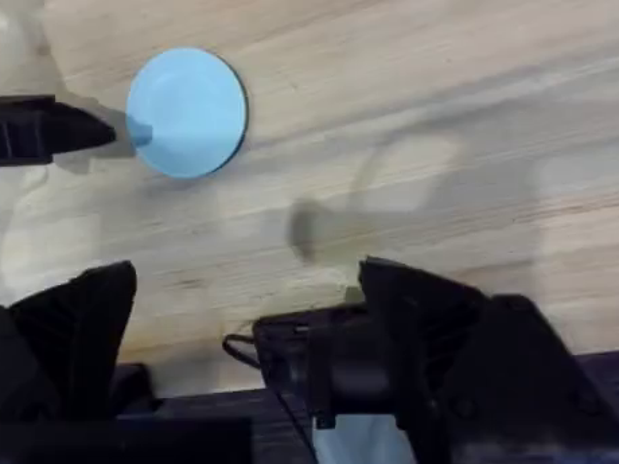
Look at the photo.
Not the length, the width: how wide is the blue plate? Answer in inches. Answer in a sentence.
I'd say 4.6 inches.

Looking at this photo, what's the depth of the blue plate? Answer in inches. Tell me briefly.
About 17.5 inches.

